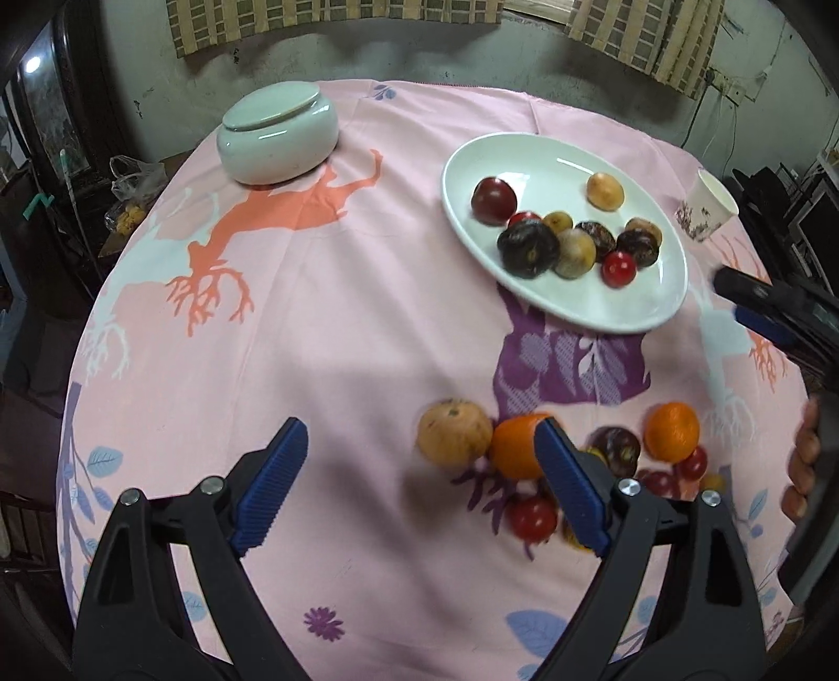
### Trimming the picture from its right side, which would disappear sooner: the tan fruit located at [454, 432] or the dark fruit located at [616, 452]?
The dark fruit

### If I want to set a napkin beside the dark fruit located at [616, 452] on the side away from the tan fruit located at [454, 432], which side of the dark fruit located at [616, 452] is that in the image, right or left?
Right

